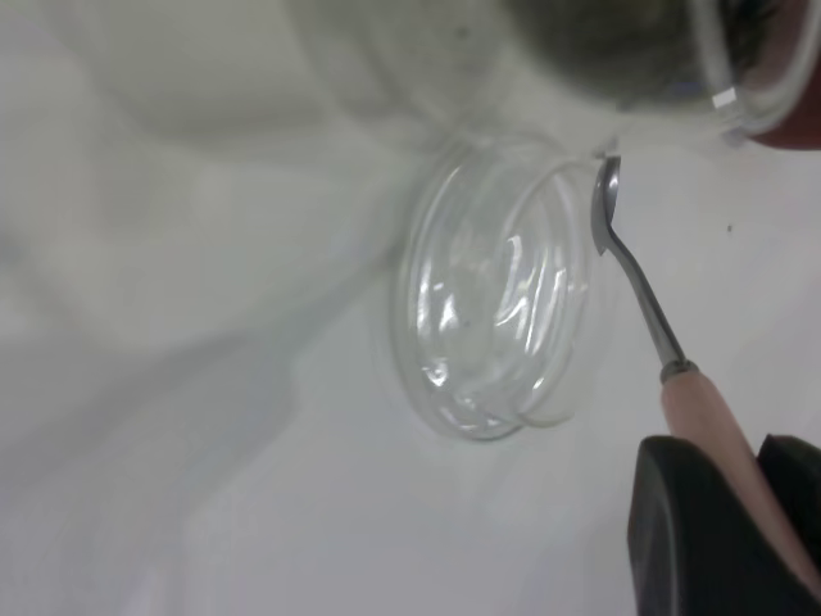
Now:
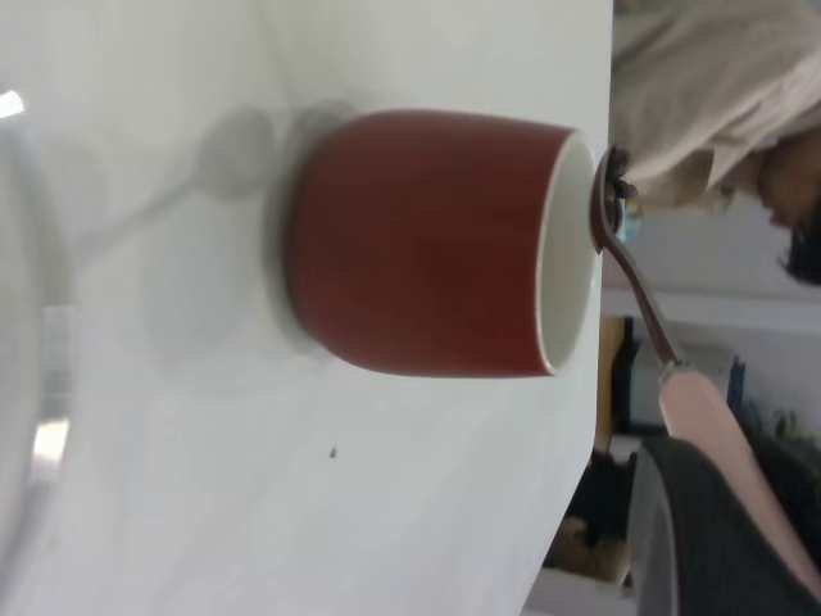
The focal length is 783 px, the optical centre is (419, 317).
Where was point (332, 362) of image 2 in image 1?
[731, 155]
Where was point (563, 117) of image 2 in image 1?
out of view
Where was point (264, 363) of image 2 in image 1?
[696, 137]
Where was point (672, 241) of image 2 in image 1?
out of view
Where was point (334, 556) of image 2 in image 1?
[721, 318]
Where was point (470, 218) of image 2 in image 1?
out of view
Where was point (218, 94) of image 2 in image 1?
out of view
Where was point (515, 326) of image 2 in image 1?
out of view
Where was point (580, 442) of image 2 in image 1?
out of view
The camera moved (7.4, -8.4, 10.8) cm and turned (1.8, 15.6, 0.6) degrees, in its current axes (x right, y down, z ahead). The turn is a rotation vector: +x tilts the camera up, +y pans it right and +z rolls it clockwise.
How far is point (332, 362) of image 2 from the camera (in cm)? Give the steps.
Same point in image 1: (731, 155)
Lens distortion: small
Corrected for the turn = (731, 155) rotated by (-1.8, -15.6, -0.6) degrees = (501, 188)
Disparity in y = 188 − 362 = -174 px
Pixels from centre = 188 − 317 = -129 px
Depth = (focal length × move down − pixels from centre × move ahead) / disparity = (783 × (-8.4) − (-129) × 10.8) / (-174) = (-6577.2 − (-1393.2)) / (-174) = -5184 / (-174) = 29.8 cm
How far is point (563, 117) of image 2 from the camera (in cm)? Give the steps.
Same point in image 1: out of view, so can't triangulate
Estimated depth ≈ 57.3 cm
